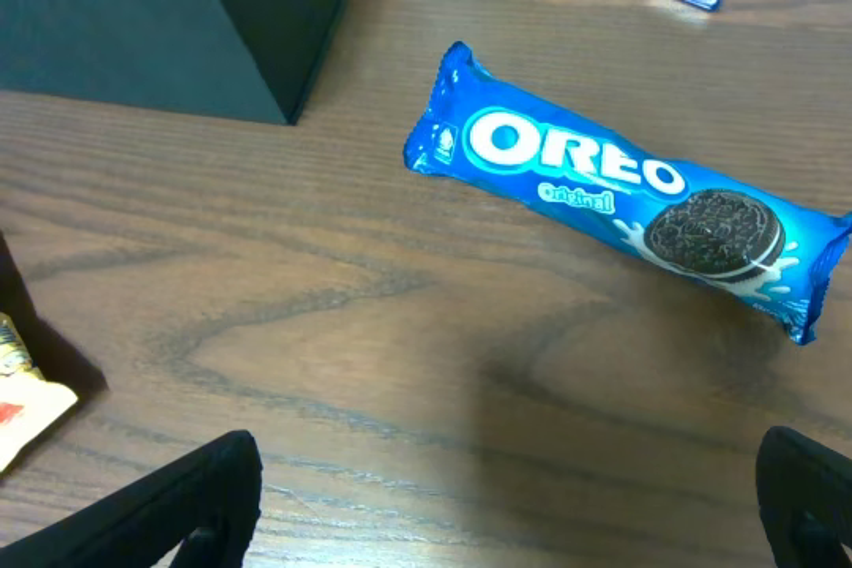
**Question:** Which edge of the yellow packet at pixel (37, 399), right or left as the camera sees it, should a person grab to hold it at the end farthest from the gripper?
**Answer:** left

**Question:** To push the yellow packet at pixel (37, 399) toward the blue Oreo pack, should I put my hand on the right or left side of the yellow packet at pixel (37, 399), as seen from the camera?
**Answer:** left

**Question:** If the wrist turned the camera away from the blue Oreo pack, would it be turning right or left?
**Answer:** left

